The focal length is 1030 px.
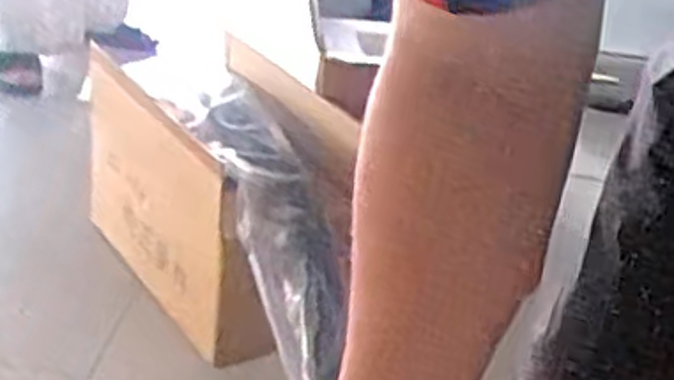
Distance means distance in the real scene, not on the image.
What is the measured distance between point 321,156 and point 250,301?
0.712 feet

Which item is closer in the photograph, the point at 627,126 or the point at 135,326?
the point at 627,126

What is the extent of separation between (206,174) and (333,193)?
20.2 centimetres

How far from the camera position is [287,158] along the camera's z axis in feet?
4.603

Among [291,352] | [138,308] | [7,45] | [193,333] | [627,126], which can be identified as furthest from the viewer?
[7,45]

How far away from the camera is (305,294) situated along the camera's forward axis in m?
1.179

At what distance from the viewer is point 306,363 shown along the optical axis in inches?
44.66

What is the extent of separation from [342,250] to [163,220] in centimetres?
29.6

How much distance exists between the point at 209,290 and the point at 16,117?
0.927 m

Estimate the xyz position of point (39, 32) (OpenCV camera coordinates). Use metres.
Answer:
(-0.612, -0.325, 2.152)

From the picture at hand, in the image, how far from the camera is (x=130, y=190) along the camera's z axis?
4.812ft

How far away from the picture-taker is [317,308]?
46.25 inches

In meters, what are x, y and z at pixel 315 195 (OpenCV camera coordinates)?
(-0.028, 0.007, 1.345)

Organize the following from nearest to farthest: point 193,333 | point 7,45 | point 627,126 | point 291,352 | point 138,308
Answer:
point 627,126, point 291,352, point 193,333, point 138,308, point 7,45

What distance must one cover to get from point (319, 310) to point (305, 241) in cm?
10.2

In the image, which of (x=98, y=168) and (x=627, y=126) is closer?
(x=627, y=126)

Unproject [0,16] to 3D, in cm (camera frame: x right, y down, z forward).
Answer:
(-69.9, -36.1, 217.5)

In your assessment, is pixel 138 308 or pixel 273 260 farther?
pixel 138 308

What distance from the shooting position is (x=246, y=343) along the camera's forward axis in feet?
4.558

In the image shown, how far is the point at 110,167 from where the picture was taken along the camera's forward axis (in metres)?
1.497

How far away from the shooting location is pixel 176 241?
139.5 cm

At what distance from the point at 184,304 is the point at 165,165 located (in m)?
0.245

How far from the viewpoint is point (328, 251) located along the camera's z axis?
4.068ft
